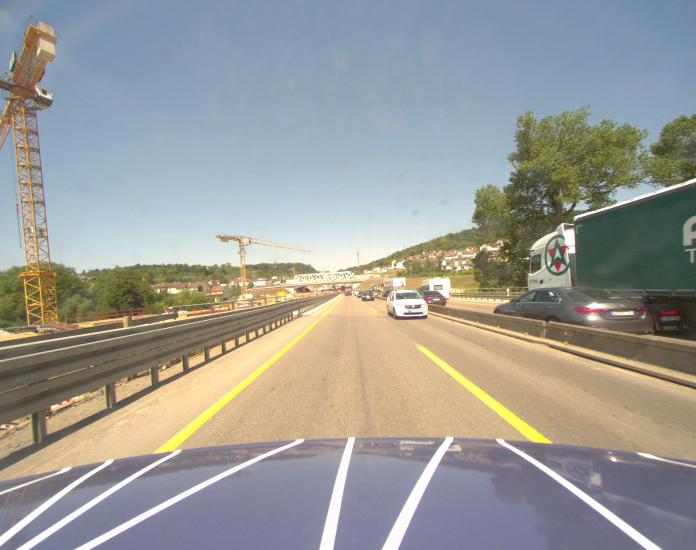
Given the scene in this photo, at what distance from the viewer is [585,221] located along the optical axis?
10.1 meters

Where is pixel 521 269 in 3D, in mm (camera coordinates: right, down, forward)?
(25067, -639, 41497)

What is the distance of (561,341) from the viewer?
628 centimetres

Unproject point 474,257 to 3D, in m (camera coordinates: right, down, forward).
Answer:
(21.67, -2.82, 49.38)

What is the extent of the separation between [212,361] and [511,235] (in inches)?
1669

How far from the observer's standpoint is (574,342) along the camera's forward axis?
592 centimetres

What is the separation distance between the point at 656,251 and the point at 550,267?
14.2 feet

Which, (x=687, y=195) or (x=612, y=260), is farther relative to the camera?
(x=612, y=260)

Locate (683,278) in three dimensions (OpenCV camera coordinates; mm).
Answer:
(8379, 111, 7098)

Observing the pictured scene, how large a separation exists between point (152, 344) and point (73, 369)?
1.40 meters

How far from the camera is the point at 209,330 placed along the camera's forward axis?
7.37 metres

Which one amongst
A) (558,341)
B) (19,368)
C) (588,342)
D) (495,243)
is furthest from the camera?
(495,243)

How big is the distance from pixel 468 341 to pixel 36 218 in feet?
193

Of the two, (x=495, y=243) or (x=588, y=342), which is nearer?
(x=588, y=342)

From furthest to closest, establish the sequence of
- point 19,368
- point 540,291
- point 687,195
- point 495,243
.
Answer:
1. point 495,243
2. point 540,291
3. point 687,195
4. point 19,368

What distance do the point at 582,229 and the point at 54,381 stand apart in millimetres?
13998

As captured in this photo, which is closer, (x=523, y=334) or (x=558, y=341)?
(x=558, y=341)

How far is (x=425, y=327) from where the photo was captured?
39.6ft

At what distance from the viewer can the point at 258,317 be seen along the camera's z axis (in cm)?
1115

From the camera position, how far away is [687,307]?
776 centimetres

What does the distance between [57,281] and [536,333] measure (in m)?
59.8

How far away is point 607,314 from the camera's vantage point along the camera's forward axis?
6.17 meters

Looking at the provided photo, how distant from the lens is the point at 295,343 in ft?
32.3
